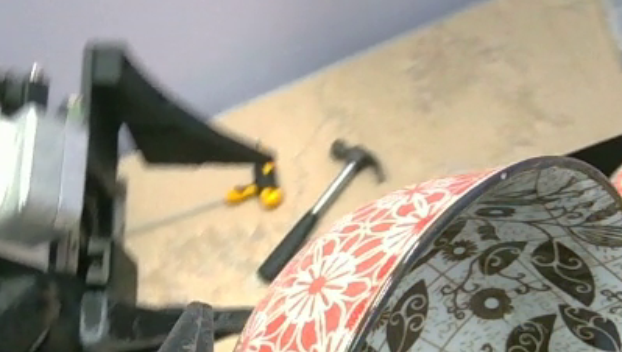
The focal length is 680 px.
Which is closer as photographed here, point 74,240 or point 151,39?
point 74,240

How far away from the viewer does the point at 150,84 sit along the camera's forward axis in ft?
1.090

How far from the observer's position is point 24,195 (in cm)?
22.3

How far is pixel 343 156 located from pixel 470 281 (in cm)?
52.2

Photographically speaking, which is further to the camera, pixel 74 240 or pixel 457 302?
pixel 74 240

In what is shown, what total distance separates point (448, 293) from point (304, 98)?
0.613 meters

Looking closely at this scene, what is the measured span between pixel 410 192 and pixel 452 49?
67.3cm

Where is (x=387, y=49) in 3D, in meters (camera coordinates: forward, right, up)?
(0.787, 0.084, 0.141)

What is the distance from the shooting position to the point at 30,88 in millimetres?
238

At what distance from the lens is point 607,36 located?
71.6cm

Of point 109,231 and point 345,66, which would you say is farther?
point 345,66

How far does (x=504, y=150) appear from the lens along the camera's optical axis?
65.5 cm

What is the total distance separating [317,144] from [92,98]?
1.404 feet

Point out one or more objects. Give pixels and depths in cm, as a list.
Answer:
- red floral bowl (468, 284): 16.6 cm

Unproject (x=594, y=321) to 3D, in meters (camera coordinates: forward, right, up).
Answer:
(0.165, 0.068, -0.035)

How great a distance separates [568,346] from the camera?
0.168 meters

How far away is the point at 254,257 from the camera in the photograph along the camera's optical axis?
64.2cm

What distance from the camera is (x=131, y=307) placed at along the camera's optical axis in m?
0.289
